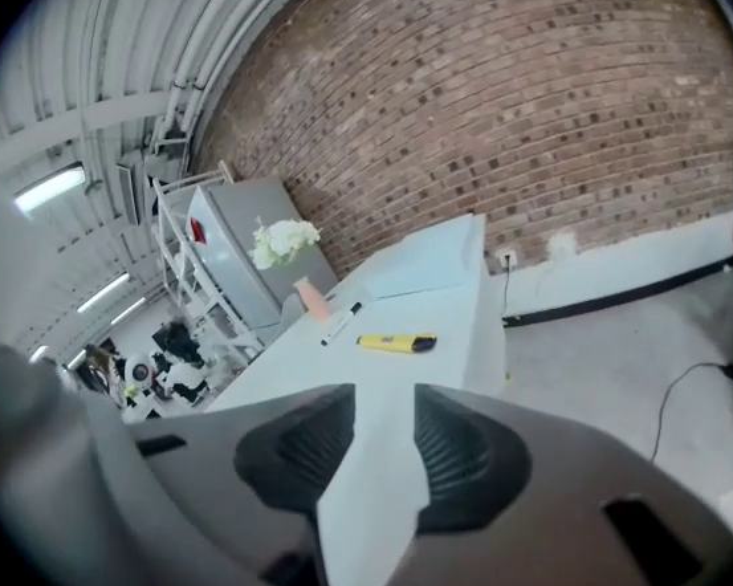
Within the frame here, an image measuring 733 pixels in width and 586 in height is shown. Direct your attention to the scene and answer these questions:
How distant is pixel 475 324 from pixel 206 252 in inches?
57.94

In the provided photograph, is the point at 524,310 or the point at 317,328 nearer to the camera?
the point at 317,328

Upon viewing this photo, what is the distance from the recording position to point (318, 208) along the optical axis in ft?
4.234

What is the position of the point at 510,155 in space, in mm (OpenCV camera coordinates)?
(633, -612, 650)

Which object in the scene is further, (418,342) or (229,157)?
(229,157)

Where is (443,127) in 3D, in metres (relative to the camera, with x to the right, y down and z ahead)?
(0.340, -0.762, 0.719)

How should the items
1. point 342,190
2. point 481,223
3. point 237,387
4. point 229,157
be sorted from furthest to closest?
1. point 229,157
2. point 342,190
3. point 481,223
4. point 237,387

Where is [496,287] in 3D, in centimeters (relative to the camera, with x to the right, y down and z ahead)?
(72.6, -2.9, 99.5)

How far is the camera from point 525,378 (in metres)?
0.754

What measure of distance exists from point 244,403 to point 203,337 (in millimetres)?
2703

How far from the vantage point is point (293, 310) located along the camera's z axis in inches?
37.45

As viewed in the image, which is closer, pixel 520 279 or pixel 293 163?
pixel 520 279

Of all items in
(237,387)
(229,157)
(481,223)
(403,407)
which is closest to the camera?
(403,407)

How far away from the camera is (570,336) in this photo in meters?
0.738

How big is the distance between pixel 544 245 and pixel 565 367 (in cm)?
61.0

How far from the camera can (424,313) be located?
1.147 feet

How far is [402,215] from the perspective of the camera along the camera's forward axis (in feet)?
3.485

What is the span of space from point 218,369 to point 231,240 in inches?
78.02

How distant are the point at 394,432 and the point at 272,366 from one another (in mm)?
413

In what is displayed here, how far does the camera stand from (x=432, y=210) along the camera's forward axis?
96.6 centimetres

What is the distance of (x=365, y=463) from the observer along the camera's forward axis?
0.173 meters

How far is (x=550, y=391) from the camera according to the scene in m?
0.627

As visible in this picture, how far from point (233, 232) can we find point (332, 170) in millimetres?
660
